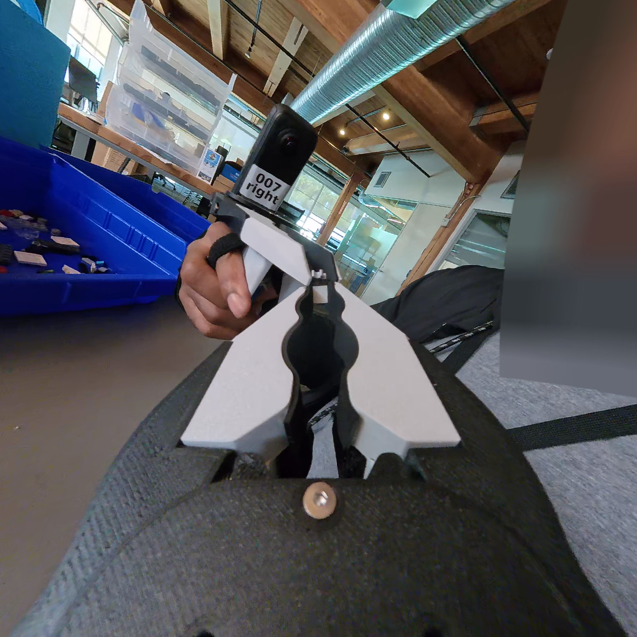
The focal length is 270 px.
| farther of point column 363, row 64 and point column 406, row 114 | point column 406, row 114 |
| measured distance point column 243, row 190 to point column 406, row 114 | 4221mm |
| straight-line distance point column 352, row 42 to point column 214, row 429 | 3497mm |
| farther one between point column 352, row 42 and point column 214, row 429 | point column 352, row 42 |
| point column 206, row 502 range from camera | 50mm |
